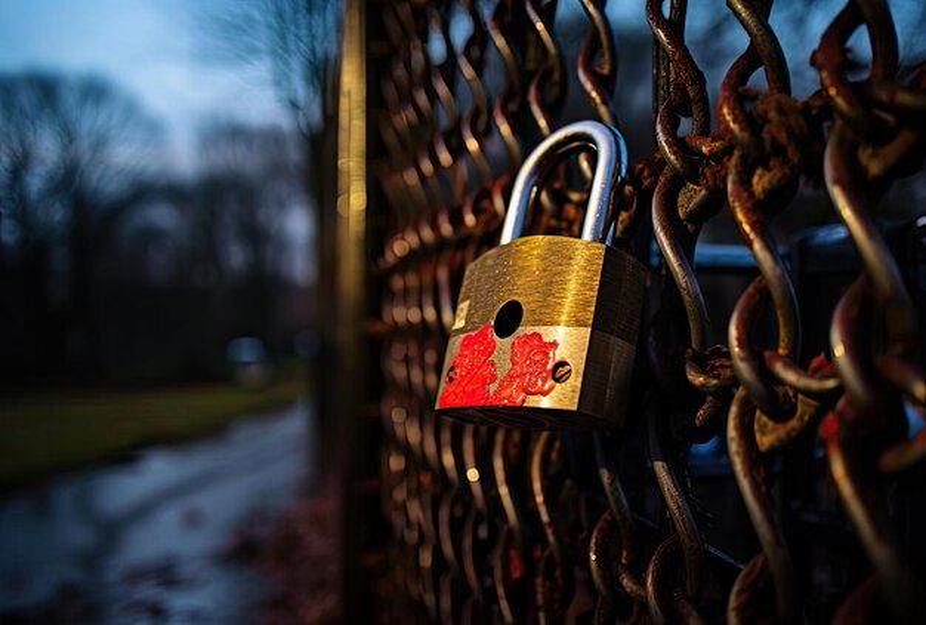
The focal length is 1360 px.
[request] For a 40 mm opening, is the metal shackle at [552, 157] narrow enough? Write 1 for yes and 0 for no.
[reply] 1
